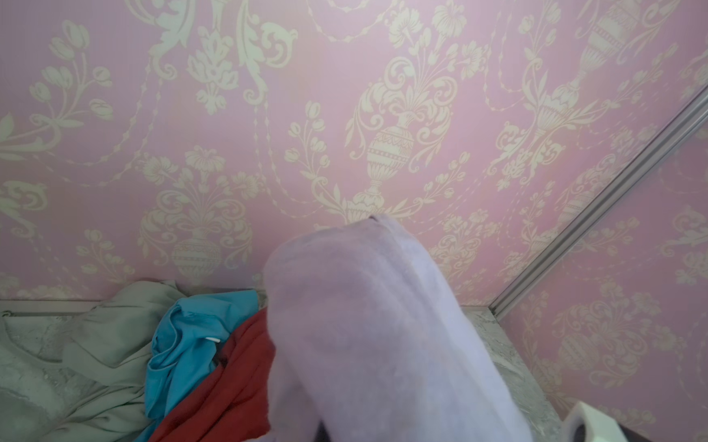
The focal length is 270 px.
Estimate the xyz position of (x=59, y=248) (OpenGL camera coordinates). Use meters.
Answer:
(-0.465, -0.039, -0.444)

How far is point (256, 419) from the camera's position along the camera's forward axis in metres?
0.394

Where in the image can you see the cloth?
(378, 331)

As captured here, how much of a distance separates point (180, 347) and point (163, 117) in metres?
0.297

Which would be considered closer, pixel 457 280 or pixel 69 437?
pixel 69 437

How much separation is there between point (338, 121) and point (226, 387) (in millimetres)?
392

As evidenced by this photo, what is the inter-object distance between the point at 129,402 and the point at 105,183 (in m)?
0.295

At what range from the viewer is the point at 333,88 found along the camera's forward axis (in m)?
0.385

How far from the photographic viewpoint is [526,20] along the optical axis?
38.3 centimetres

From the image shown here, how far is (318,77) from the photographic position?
37.3cm

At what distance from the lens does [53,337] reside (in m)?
0.446

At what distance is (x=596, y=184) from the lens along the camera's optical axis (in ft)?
2.132

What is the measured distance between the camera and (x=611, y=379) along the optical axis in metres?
0.642

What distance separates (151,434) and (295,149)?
0.416 metres

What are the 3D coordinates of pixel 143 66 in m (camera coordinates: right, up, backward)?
(-0.250, 0.172, -0.325)

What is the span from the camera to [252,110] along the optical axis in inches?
14.99

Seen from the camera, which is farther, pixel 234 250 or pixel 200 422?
pixel 234 250

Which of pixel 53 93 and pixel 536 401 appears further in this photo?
pixel 536 401
